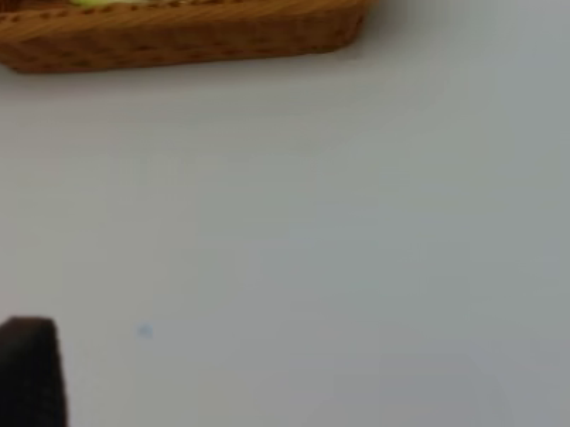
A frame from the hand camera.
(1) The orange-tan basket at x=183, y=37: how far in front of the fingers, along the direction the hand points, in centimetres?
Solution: 41.0 cm
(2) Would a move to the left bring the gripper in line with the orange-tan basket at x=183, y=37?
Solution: yes
